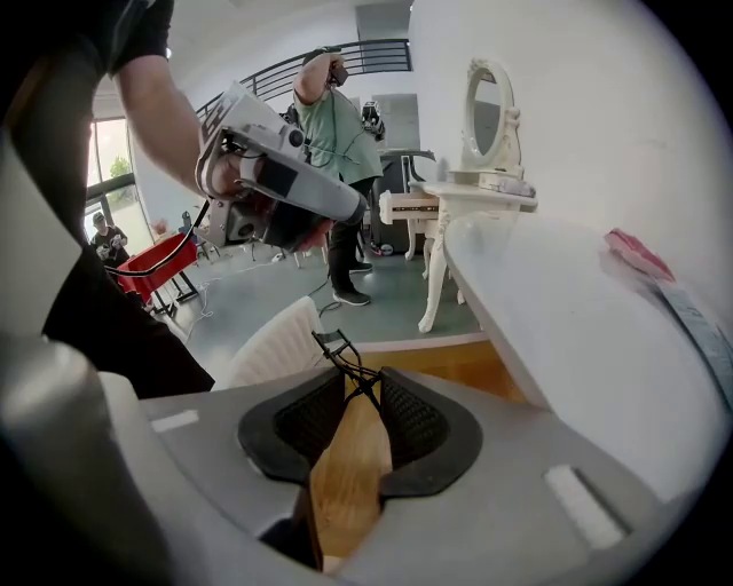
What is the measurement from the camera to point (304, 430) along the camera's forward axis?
6.4 centimetres

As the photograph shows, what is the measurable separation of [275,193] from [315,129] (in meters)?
0.94

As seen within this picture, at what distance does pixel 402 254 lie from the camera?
1.89m

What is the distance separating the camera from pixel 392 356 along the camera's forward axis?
0.20m

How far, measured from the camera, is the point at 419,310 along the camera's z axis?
3.759 ft

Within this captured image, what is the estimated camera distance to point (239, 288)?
1.67 m

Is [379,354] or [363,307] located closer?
[379,354]

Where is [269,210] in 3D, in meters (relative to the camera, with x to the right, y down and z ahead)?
(-0.084, -0.068, 0.131)

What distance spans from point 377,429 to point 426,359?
0.394ft

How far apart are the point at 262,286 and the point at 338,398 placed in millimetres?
1891

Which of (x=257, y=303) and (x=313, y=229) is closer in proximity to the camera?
(x=313, y=229)

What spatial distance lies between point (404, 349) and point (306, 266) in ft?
6.27

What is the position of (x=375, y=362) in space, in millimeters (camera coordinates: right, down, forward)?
(10, 89, 199)

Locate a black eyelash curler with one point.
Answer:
(345,356)

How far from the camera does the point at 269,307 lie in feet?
4.47

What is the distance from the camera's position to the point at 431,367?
0.21 metres

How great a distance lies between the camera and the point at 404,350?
19.4 centimetres
